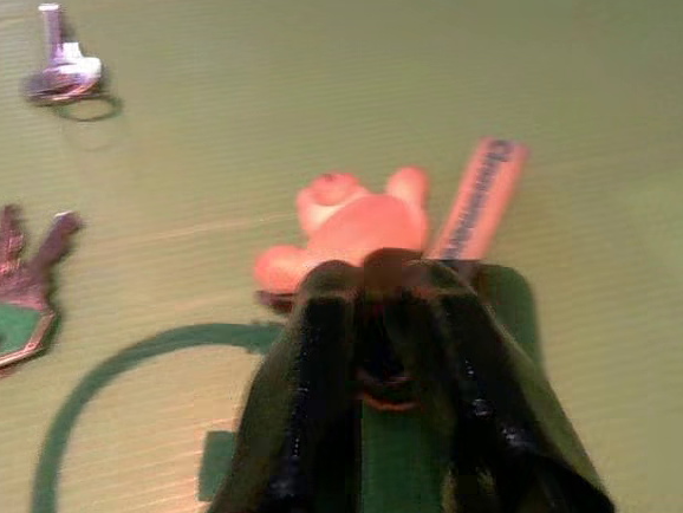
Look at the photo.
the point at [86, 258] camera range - 13.4 centimeters.
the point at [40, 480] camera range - 11.0 centimeters.
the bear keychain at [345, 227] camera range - 11.9 centimeters.
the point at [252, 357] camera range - 12.3 centimeters.
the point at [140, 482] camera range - 10.9 centimeters.
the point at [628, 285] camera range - 13.5 centimeters.
